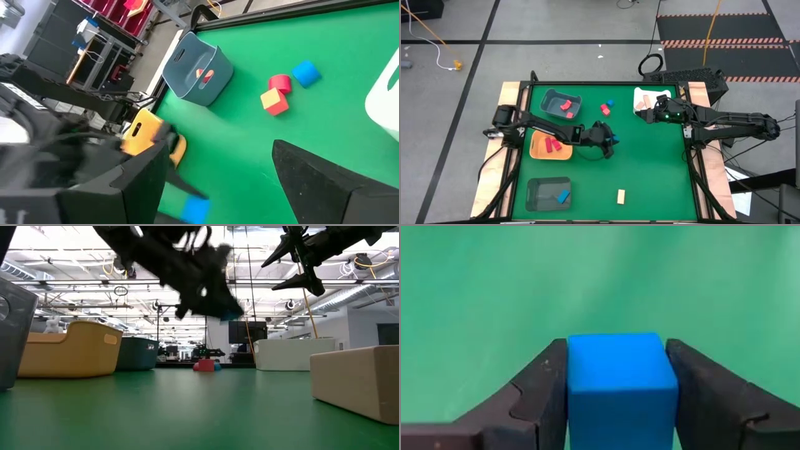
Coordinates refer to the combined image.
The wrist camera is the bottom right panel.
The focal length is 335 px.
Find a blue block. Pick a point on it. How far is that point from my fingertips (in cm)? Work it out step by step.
Where the fingertips would meet: at (615, 361), depth ≈ 11.0 cm
Blue block: at (620, 394), depth ≈ 8.6 cm
Forward = object depth - fingertip depth = 8.6 - 11.0 = -2.4 cm
Right of the fingertips ≈ -0.1 cm
Down from the fingertips ≈ 0.4 cm
Distance = √(forward² + right² + down²) = √((-2.4)² + (-0.1)² + 0.4²) = 2.4 cm
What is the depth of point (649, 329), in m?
0.23
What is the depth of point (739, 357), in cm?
23.3
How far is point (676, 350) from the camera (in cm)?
9.6
